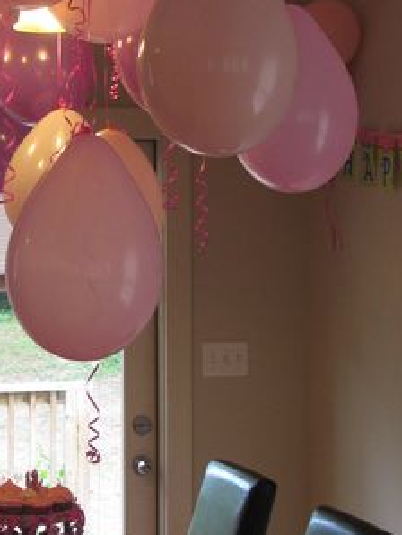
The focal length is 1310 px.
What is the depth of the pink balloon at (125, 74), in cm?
222.3
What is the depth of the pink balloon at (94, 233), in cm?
173.9
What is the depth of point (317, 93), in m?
1.937
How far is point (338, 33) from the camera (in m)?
3.840
